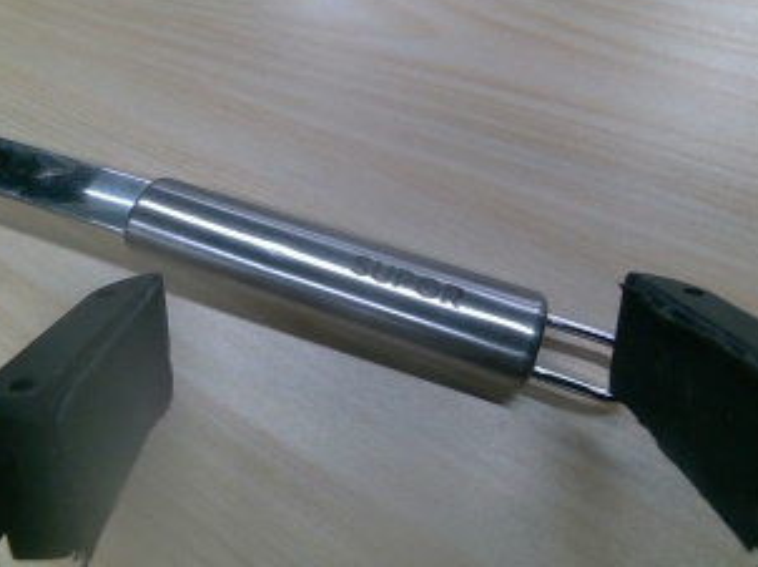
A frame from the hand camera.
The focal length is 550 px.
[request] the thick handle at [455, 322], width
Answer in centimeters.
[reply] roughly 2.6 cm
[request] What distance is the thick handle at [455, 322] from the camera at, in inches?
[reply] roughly 4.7 in
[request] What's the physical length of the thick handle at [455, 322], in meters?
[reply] roughly 0.104 m
